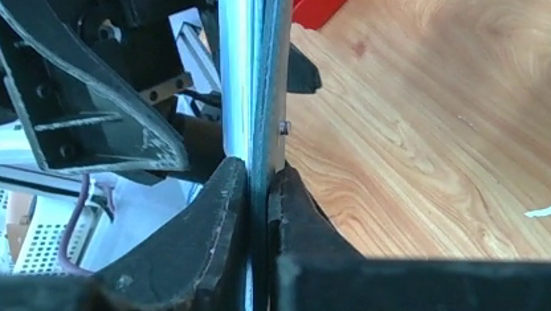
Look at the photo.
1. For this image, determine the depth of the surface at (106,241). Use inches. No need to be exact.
It's 34 in away.
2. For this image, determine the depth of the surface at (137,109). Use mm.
Estimated at 230 mm.
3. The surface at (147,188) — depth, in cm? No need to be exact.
Maybe 77 cm.
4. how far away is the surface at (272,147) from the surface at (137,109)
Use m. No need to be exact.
That's roughly 0.12 m.
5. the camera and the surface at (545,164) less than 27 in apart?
yes
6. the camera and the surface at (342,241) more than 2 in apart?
yes
